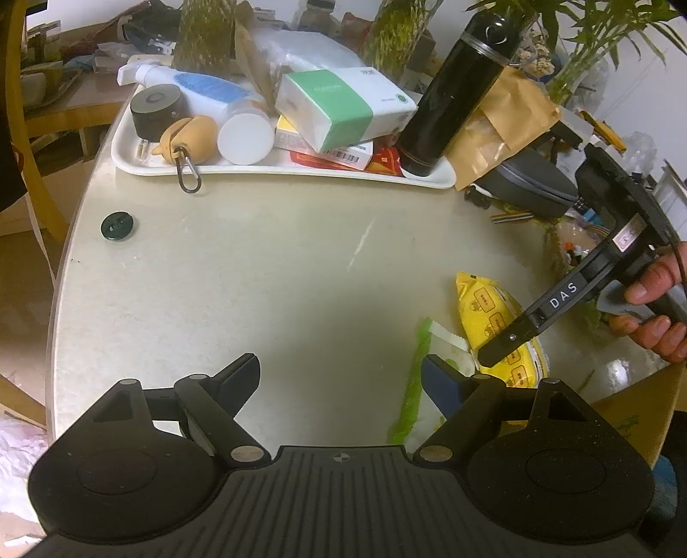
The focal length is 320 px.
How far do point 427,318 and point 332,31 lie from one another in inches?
26.83

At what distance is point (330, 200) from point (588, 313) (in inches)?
15.06

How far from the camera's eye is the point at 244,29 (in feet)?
0.932

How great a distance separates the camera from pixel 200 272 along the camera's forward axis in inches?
8.75

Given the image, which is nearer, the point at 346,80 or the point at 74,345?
the point at 74,345

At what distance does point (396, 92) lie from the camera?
0.306 metres

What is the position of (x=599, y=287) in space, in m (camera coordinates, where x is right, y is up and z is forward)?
(0.176, -0.002, 0.163)

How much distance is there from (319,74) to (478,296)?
26.5cm

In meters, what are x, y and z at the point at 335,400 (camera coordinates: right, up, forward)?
(-0.004, -0.080, 0.209)

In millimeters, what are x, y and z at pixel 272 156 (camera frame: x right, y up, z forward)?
(-71, 133, 304)

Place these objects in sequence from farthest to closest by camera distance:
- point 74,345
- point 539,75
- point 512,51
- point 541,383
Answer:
point 539,75 > point 512,51 > point 74,345 > point 541,383

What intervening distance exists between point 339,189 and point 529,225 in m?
0.332

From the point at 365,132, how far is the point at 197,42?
24.6 centimetres

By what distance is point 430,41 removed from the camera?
563 millimetres

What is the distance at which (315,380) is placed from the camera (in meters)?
0.212

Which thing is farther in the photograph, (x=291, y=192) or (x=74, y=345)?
(x=291, y=192)

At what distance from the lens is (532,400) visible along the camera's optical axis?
0.266 feet

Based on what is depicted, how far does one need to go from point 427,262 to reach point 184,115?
0.977ft

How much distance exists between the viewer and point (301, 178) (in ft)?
1.021

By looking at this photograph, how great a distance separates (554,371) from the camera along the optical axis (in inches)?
11.71

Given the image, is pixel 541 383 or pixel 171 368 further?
pixel 171 368

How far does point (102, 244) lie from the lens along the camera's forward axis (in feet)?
0.660

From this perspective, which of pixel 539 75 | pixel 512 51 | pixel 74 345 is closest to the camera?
pixel 74 345
